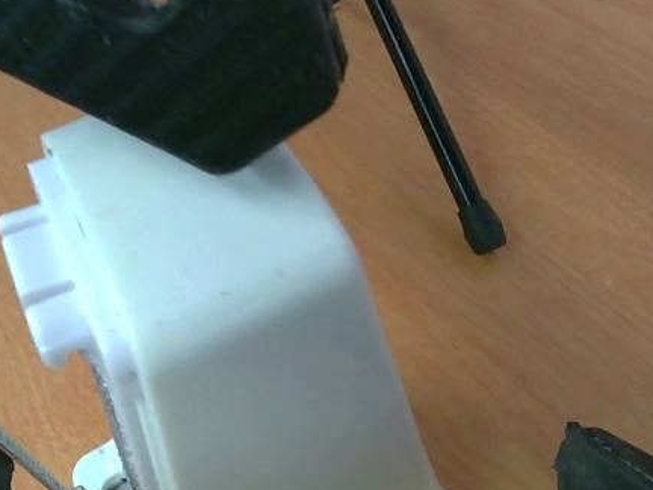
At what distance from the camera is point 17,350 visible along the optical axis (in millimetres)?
266

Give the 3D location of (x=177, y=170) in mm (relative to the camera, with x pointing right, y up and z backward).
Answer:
(-16, 8, -62)

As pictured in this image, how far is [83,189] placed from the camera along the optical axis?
6.1cm

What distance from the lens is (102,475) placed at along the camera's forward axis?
0.17 metres

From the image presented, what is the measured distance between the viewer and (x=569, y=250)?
1.007 ft

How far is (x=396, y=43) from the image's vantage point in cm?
31.4

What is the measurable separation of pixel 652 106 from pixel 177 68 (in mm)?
393

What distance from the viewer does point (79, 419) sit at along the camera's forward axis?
0.812 ft

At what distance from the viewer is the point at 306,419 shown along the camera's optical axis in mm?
70

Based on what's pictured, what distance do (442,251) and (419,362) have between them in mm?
64

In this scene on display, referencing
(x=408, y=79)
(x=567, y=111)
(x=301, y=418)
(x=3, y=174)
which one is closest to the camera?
(x=301, y=418)

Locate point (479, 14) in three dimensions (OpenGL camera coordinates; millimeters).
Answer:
(110, 166, -438)

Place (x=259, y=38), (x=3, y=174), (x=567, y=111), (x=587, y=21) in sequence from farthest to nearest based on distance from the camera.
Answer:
(x=587, y=21)
(x=567, y=111)
(x=3, y=174)
(x=259, y=38)

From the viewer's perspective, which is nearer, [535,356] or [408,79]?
[535,356]

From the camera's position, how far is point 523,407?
0.26 metres

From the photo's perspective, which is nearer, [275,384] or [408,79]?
[275,384]

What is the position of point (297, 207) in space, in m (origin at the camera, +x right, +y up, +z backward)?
(-0.003, 0.004, -0.062)

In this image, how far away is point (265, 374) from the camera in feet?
0.20

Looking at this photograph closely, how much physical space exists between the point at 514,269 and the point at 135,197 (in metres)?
0.26

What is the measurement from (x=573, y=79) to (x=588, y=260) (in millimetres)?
147

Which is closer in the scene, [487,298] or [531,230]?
[487,298]

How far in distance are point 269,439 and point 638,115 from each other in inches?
14.61
